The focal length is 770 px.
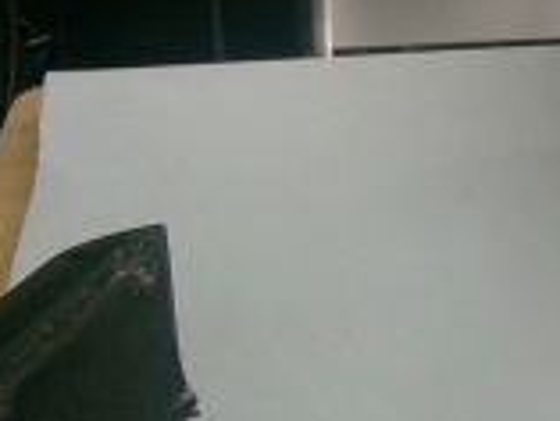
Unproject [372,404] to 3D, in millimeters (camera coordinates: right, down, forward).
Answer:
(23, 49, 191)

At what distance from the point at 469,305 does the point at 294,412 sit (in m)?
0.065

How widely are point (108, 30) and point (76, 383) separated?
163.5 centimetres

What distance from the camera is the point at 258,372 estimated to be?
20.5cm

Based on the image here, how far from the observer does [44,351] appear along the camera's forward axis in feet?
0.252

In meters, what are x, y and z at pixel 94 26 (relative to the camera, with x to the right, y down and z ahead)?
(-0.353, -0.361, 1.639)

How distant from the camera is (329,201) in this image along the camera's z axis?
0.947 ft

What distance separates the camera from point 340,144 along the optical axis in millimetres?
334

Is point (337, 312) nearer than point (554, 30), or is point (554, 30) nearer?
point (337, 312)

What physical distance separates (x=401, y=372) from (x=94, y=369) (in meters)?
0.129

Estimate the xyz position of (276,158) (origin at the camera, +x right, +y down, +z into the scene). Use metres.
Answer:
(0.000, -0.021, 0.325)

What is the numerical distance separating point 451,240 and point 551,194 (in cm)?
5.5

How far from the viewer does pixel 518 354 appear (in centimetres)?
20.2

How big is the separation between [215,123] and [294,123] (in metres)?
0.035

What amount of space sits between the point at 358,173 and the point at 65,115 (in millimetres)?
147

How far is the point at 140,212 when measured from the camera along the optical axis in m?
0.291

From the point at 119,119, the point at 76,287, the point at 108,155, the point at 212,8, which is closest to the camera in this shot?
the point at 76,287

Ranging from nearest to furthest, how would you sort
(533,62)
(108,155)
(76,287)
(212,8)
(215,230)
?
1. (76,287)
2. (215,230)
3. (108,155)
4. (533,62)
5. (212,8)

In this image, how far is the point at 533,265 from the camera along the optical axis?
0.790ft

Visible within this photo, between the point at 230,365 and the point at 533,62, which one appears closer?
the point at 230,365

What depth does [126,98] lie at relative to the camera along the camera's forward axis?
39.4cm

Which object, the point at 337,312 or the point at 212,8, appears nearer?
the point at 337,312

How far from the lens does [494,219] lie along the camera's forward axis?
27.0 cm
